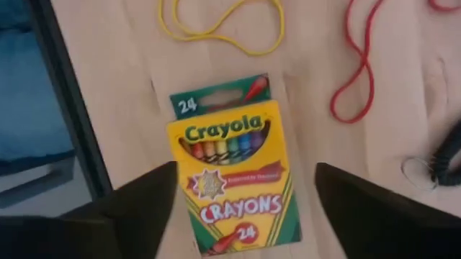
distance from fingertips to the crayon box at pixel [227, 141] (m) = 0.04
